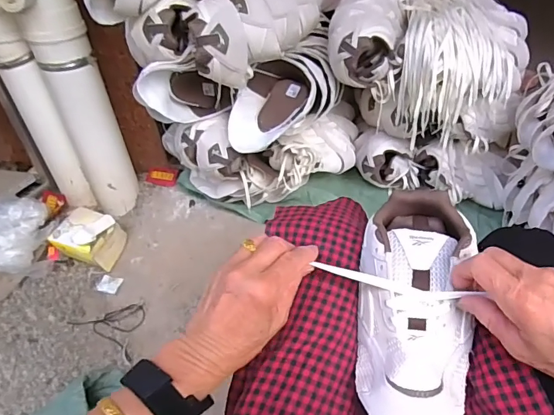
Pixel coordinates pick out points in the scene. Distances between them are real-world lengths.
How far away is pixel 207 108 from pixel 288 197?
0.28 metres

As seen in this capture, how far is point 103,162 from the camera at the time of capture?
1.11 metres

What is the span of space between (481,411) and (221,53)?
0.66m

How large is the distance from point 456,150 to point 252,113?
1.478 ft

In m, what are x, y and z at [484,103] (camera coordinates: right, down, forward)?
(0.408, -0.203, 0.812)

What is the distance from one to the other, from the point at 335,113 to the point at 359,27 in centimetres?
26.1

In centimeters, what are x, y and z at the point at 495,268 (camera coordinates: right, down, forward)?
(16.5, 4.6, 30.7)

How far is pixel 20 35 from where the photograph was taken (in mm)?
942

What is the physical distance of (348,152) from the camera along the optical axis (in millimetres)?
977

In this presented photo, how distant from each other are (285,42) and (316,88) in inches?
4.10

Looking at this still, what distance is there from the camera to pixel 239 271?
0.34 metres

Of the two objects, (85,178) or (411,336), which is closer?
(411,336)

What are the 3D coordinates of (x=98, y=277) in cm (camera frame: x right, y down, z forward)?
(-41.9, 16.8, 107.4)

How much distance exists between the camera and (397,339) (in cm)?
35.2

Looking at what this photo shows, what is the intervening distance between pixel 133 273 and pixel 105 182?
251 mm

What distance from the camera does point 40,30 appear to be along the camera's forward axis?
91.1 cm

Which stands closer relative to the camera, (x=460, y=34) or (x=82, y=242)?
(x=460, y=34)

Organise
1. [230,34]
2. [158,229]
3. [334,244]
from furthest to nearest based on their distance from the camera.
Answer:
[158,229] → [230,34] → [334,244]

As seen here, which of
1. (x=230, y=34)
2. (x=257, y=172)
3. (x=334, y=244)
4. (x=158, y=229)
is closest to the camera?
(x=334, y=244)

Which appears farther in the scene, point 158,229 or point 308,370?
point 158,229

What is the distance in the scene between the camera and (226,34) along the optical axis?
0.75 metres

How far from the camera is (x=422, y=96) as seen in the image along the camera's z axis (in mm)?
824

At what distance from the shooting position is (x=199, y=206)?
44.42 inches
